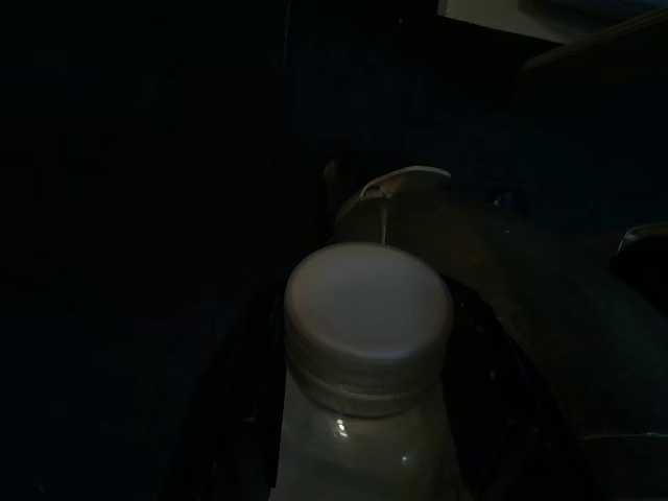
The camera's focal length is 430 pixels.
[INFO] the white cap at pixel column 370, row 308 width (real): 3 centimetres
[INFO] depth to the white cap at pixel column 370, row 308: 8 centimetres
